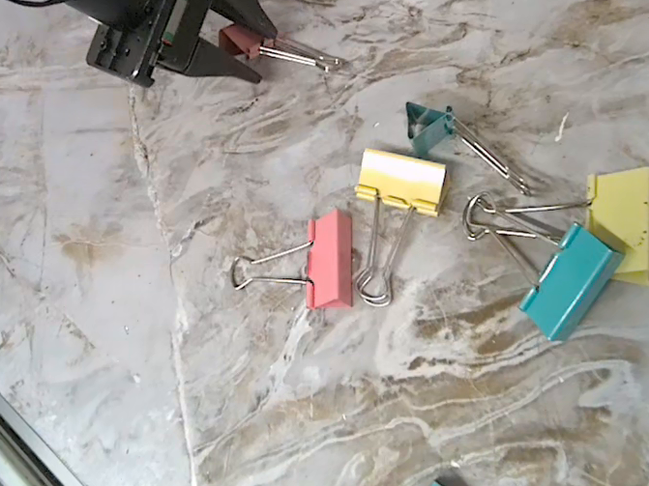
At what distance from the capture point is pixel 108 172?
47.1 centimetres

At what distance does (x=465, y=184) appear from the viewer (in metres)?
0.376

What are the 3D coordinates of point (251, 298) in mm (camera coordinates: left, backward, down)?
(45, -402, 29)

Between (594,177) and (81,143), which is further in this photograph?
(81,143)

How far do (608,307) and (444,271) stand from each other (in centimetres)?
8.4

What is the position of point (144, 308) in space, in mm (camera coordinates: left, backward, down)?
(117, -426, 37)

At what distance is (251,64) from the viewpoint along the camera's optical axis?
0.457 meters

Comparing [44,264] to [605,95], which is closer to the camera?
[605,95]

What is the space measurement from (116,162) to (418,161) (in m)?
0.230

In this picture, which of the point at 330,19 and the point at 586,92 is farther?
the point at 330,19

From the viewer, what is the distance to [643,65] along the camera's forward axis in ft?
1.185

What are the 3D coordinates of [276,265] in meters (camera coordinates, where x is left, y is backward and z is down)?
(0.030, -0.403, 0.010)

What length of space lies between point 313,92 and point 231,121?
6.2 cm

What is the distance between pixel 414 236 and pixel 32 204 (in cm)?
29.3

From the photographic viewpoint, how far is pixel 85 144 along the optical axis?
486 mm

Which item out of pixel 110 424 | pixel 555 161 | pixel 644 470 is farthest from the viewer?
pixel 110 424

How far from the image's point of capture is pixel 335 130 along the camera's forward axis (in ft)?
1.367

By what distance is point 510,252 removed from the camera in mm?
352

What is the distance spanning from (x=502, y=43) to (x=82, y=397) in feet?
1.099

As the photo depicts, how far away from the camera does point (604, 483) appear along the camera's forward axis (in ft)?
1.031

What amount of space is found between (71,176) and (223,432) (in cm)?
22.1

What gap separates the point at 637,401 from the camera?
1.045ft

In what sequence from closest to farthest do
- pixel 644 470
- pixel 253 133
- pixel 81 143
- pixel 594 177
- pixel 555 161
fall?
pixel 644 470
pixel 594 177
pixel 555 161
pixel 253 133
pixel 81 143
